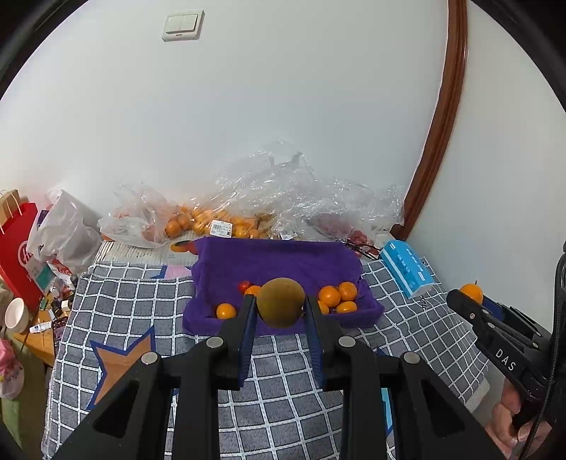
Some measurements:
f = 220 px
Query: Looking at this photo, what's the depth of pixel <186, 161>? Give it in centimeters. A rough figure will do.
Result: 48
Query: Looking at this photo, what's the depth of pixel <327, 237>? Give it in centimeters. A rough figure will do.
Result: 55
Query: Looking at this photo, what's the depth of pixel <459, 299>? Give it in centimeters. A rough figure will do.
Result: 14
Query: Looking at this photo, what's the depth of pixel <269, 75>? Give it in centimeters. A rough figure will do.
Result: 39
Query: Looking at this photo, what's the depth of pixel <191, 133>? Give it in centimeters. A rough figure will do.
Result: 44
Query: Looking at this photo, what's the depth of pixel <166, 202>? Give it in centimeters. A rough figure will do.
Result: 43
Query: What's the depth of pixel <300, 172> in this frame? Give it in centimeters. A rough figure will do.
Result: 53
